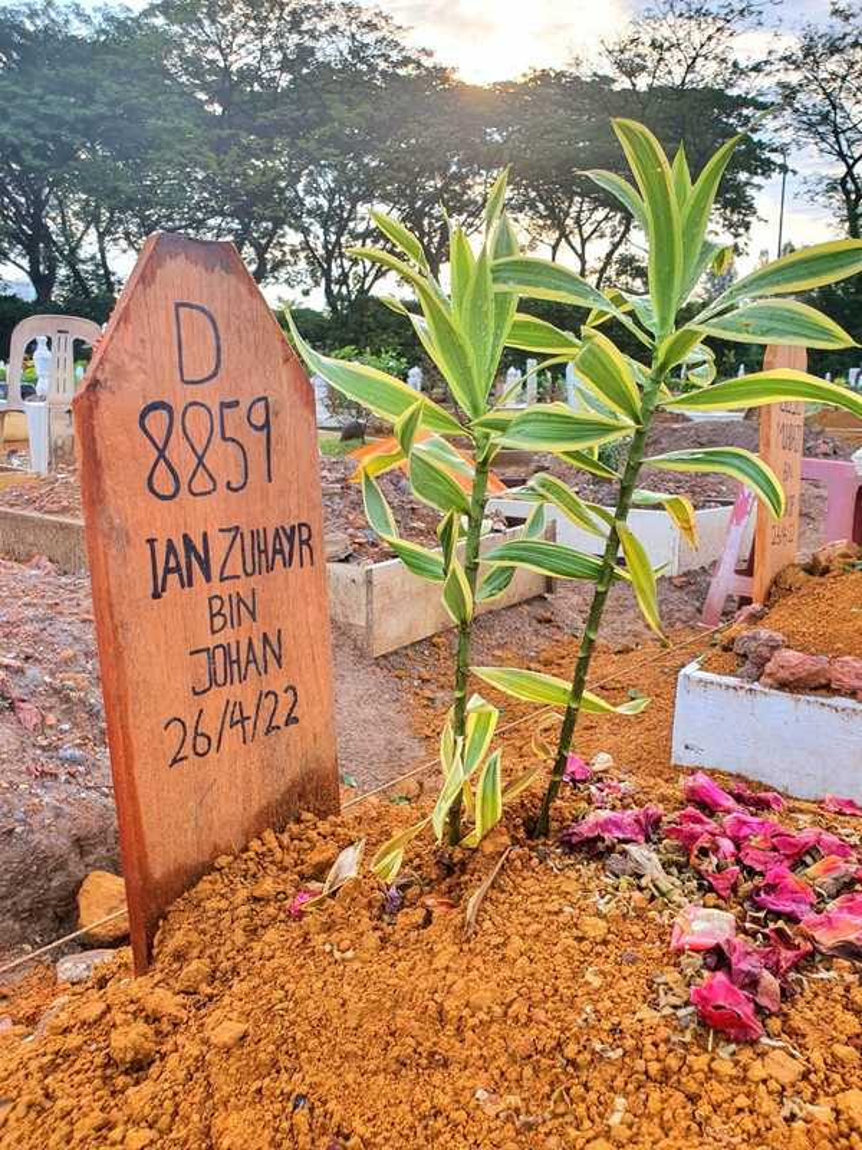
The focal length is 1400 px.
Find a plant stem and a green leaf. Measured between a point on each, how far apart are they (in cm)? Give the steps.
Plant stem: at (599, 604), depth ≈ 106.4 cm
Green leaf: at (657, 217), depth ≈ 98.2 cm
Offset across the image ≈ 27.4 cm
Depth offset = 106.4 − 98.2 = 8.2 cm
Straight-line distance = √(offset across the image² + depth offset²) = √(27.4² + 8.2²) = 28.6 cm
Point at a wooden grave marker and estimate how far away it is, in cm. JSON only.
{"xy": [206, 568], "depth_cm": 109.4}
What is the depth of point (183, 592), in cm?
107.9
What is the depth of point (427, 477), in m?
1.054
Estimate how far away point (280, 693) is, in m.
1.171
